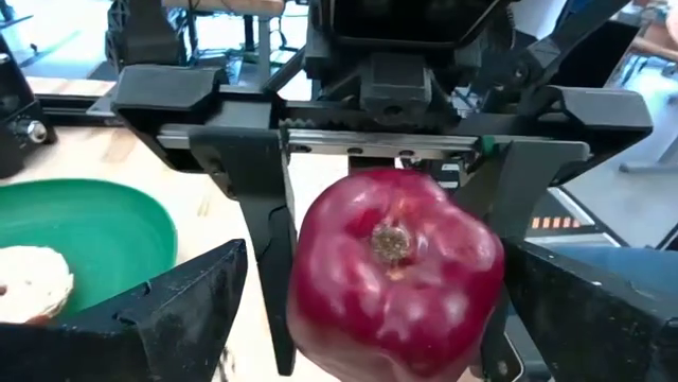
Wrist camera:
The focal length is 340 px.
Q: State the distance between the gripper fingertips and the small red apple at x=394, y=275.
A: 0.026 meters.
